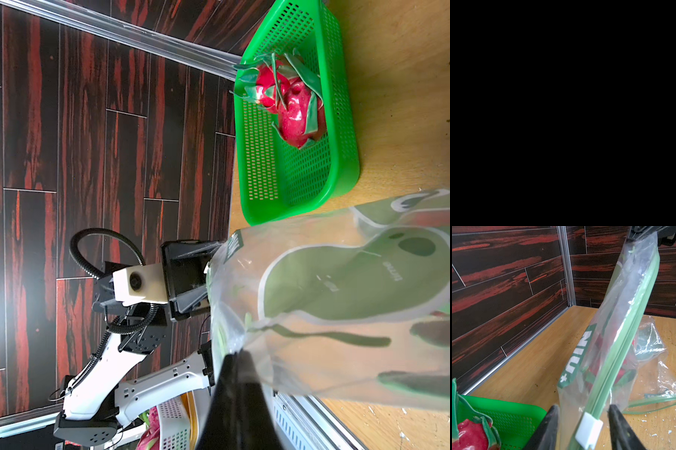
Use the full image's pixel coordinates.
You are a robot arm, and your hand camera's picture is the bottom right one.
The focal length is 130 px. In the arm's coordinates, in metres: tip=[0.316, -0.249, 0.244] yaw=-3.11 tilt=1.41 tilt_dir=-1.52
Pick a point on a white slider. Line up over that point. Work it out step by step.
White slider: at (589, 431)
Spot straight below the gripper: (581, 410)
Error right in the image ≈ 0.006 m
Error up in the image ≈ -0.015 m
Image right, in the arm's axes = (cos(yaw), sin(yaw)) = (cos(-3.11), sin(-3.11)) = (-1.000, -0.032)
Image up, in the arm's axes = (-sin(yaw), cos(yaw)) = (0.032, -1.000)
Move = error right × image right + error up × image up = 0.006 × (-1.000, -0.032) + (-0.015) × (0.032, -1.000) = (-0.006, 0.015) m
Target = tip + move = (0.316, -0.249) + (-0.006, 0.015) = (0.310, -0.234) m
Distance to move = √((-0.006)² + 0.015²) = 0.016 m
Lined up already (within 0.02 m)? 0.016 < 0.02, so yes
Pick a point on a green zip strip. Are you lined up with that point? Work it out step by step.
Green zip strip: at (626, 334)
Spot straight below the gripper: (581, 410)
Error right in the image ≈ 0.042 m
Error up in the image ≈ 0.038 m
Image right, in the arm's axes = (cos(yaw), sin(yaw)) = (cos(-3.11), sin(-3.11)) = (-1.000, -0.032)
Image up, in the arm's axes = (-sin(yaw), cos(yaw)) = (0.032, -1.000)
Move = error right × image right + error up × image up = 0.042 × (-1.000, -0.032) + 0.038 × (0.032, -1.000) = (-0.041, -0.039) m
Target = tip + move = (0.316, -0.249) + (-0.041, -0.039) = (0.275, -0.288) m
Distance to move = √((-0.041)² + (-0.039)²) = 0.057 m
Lined up (within 0.02 m)? 0.057 ≥ 0.02, so no
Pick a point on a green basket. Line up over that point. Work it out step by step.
Green basket: at (513, 404)
Spot straight below the gripper: (581, 410)
Error right in the image ≈ -0.156 m
Error up in the image ≈ 0.087 m
Image right, in the arm's axes = (cos(yaw), sin(yaw)) = (cos(-3.11), sin(-3.11)) = (-1.000, -0.032)
Image up, in the arm's axes = (-sin(yaw), cos(yaw)) = (0.032, -1.000)
Move = error right × image right + error up × image up = -0.156 × (-1.000, -0.032) + 0.087 × (0.032, -1.000) = (0.159, -0.082) m
Target = tip + move = (0.316, -0.249) + (0.159, -0.082) = (0.475, -0.331) m
Distance to move = √(0.159² + (-0.082)²) = 0.179 m
Lined up already (within 0.02 m)? 0.179 ≥ 0.02, so no
